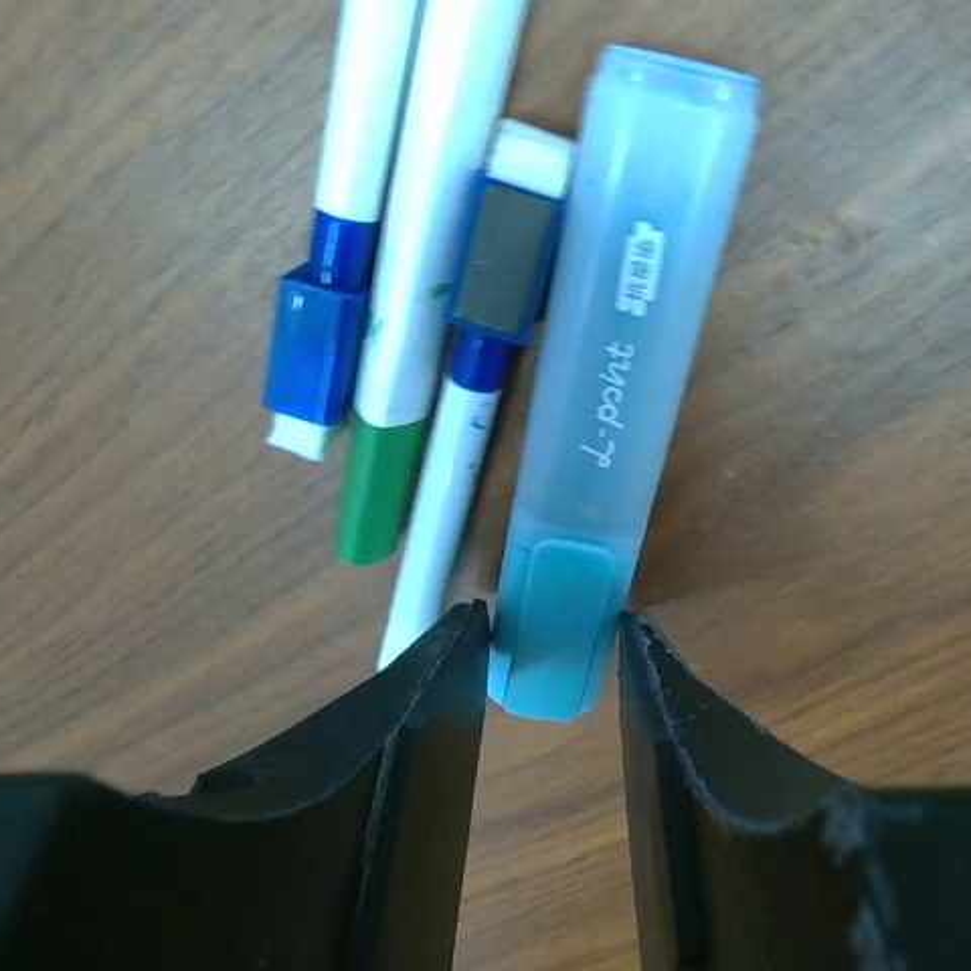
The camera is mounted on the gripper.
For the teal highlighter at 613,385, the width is 2cm.
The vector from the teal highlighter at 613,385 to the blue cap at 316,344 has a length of 5cm.
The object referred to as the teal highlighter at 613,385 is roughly 11cm long.
